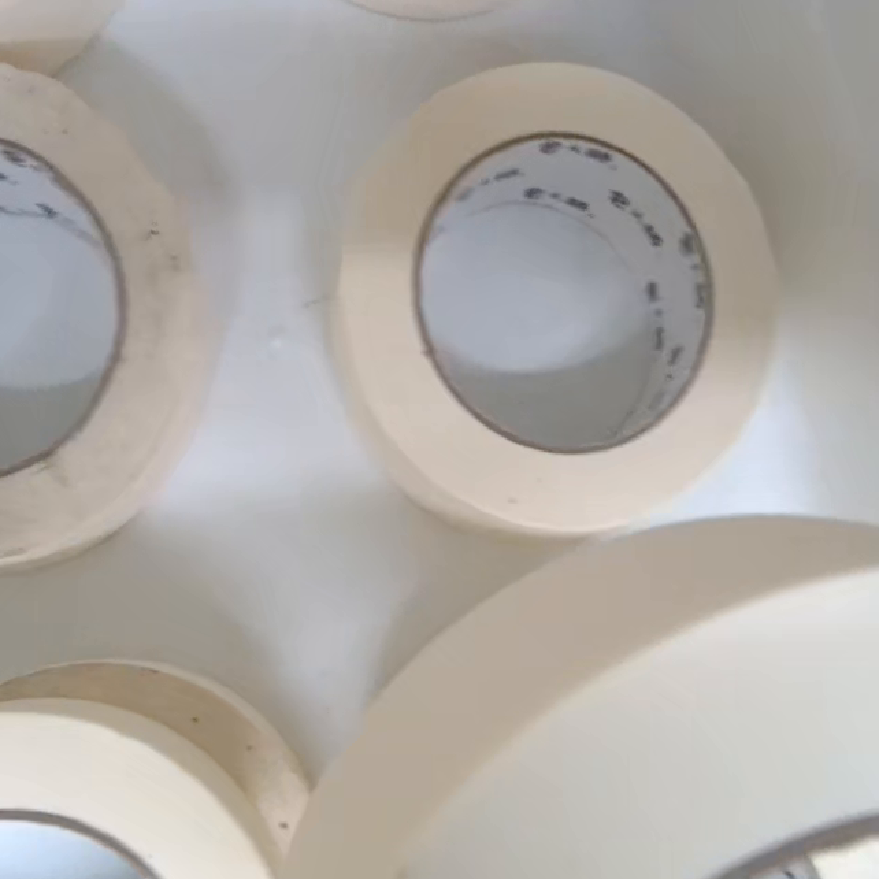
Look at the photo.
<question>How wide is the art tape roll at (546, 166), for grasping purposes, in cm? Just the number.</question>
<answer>11.5</answer>
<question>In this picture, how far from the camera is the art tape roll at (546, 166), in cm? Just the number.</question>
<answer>25.6</answer>
